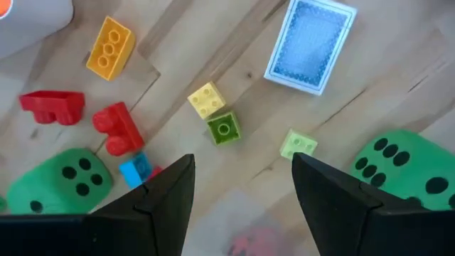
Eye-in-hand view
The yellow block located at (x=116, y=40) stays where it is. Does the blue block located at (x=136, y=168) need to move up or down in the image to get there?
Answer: up
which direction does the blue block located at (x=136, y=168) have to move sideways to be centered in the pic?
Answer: right
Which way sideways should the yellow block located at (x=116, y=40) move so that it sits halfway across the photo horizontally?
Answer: right
